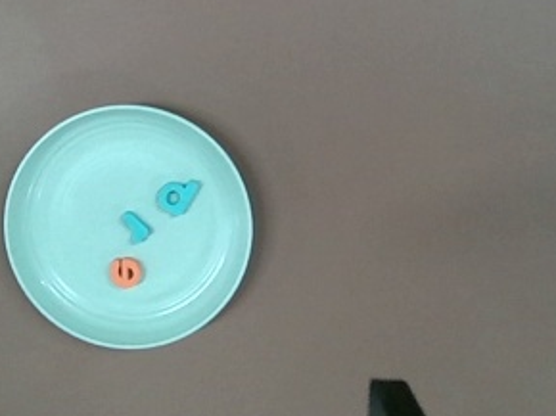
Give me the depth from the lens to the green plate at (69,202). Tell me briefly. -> Its depth is about 597 millimetres.
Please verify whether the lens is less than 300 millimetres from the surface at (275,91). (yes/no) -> no
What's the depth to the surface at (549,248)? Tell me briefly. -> About 629 millimetres from the camera.
